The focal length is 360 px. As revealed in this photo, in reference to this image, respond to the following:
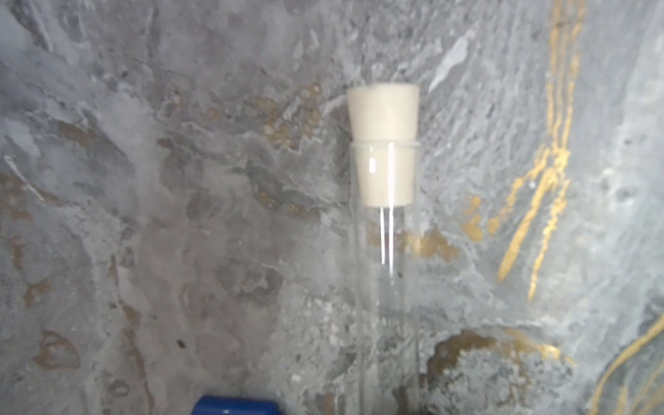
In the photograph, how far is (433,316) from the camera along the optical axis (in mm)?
86

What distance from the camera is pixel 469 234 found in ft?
0.27

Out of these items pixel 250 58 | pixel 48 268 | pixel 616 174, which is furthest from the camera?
pixel 48 268

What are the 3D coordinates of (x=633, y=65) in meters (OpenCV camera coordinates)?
(0.062, -0.027, 0.066)

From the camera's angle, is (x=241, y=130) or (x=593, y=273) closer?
(x=593, y=273)

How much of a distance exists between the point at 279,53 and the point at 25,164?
0.259ft

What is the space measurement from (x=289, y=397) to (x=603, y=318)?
0.09 m

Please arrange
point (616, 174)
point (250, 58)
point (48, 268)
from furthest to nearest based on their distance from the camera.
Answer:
point (48, 268) > point (250, 58) > point (616, 174)

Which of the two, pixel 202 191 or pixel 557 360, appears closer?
pixel 557 360

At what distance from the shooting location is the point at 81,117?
10.6 centimetres

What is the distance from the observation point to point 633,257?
0.231ft

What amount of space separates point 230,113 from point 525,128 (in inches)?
2.73

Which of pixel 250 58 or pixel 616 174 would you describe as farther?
pixel 250 58

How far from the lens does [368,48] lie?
3.22 inches

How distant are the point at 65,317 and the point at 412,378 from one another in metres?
0.10

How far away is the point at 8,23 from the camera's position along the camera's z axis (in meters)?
0.11

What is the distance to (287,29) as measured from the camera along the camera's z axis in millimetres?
87

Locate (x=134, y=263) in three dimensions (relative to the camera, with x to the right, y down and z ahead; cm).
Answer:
(-5.4, 1.5, 10.9)

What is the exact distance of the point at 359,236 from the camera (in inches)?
3.49

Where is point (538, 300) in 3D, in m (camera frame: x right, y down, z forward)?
(0.050, 0.021, 0.078)

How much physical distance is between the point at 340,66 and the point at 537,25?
0.140 ft

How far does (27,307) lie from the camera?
123 millimetres
